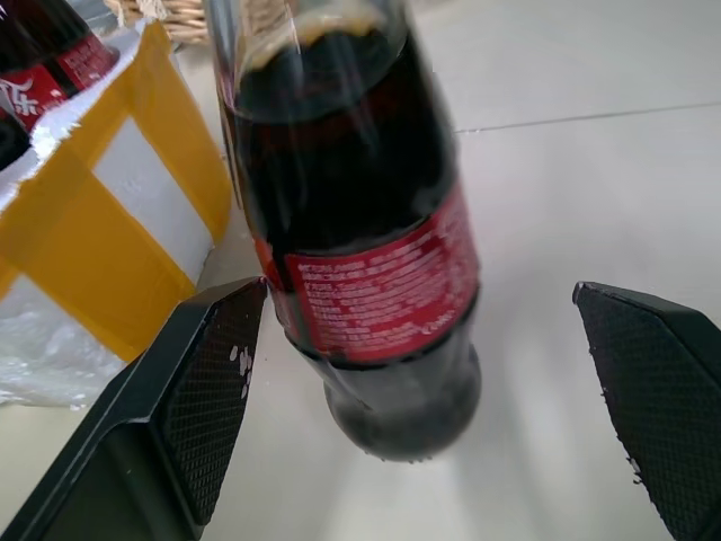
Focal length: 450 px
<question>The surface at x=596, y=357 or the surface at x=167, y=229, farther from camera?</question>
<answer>surface at x=167, y=229</answer>
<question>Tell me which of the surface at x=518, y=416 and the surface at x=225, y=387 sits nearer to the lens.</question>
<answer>surface at x=225, y=387</answer>
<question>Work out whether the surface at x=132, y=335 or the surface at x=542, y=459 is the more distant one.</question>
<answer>surface at x=132, y=335</answer>
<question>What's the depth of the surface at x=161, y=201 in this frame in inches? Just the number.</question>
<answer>8.4</answer>
